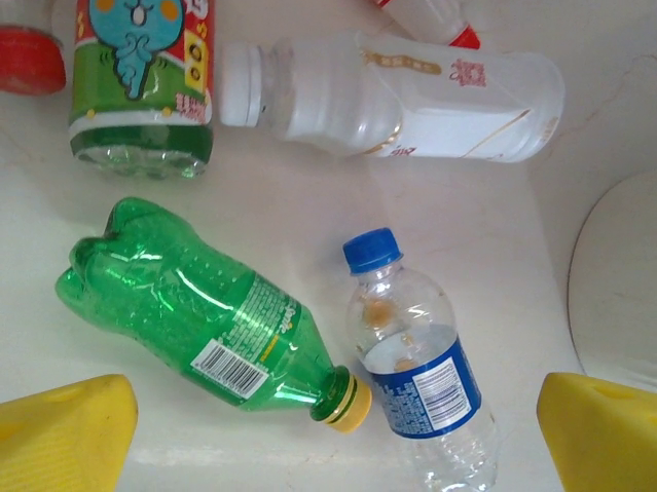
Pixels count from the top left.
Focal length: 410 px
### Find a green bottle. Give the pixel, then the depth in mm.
(195,317), 174 mm

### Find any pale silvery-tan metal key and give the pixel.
No pale silvery-tan metal key visible.

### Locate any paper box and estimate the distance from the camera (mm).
Not in this picture.

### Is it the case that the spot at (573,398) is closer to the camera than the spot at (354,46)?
Yes.

